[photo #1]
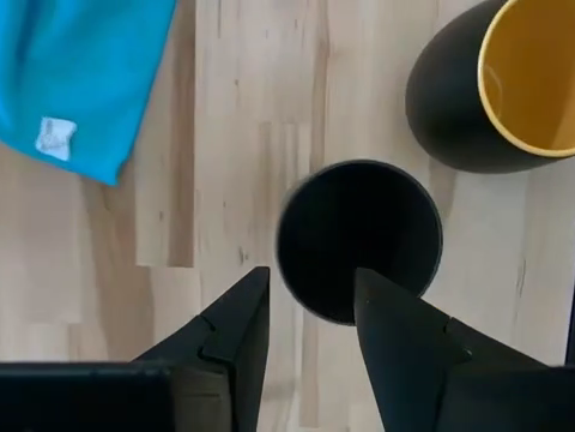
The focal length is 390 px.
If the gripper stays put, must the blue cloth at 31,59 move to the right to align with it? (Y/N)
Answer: Y.
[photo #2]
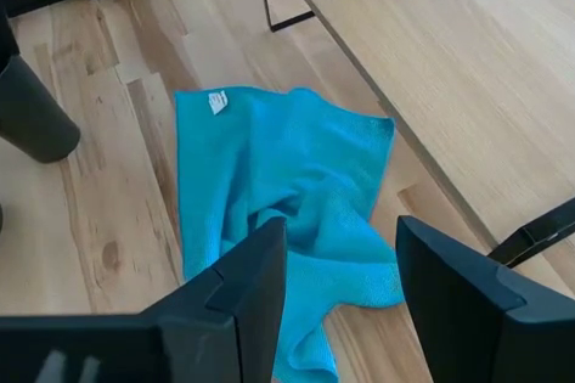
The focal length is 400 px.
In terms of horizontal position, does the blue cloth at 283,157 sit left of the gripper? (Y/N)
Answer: Y.
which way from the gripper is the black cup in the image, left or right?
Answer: left
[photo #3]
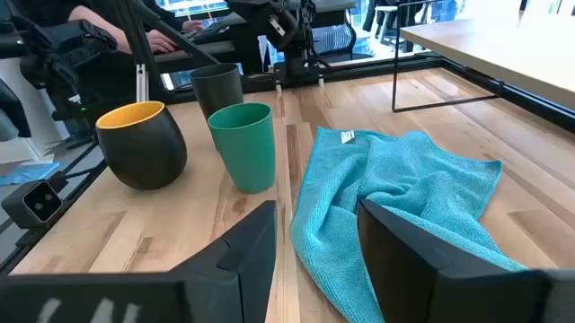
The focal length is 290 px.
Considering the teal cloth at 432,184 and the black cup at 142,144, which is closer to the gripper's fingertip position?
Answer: teal cloth
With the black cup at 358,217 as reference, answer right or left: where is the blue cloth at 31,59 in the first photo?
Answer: left
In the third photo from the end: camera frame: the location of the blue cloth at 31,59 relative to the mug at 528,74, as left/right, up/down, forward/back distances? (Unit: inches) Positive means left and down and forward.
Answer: [+13.4, -0.8, +1.0]
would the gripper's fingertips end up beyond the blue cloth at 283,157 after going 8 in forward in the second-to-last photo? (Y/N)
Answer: N.
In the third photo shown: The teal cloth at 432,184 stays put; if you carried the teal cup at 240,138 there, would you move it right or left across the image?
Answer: right
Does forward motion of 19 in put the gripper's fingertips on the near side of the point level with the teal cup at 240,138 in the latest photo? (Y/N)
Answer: N.
